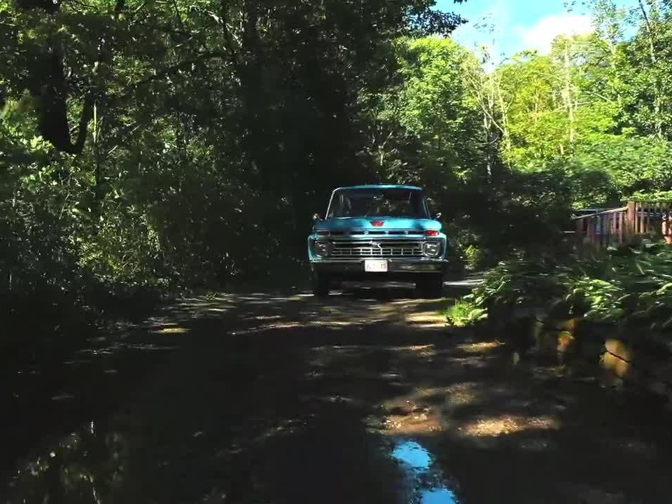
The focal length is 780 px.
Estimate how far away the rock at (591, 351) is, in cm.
646.5
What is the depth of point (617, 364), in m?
5.98
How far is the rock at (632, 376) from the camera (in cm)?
562.5
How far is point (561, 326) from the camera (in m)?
7.00
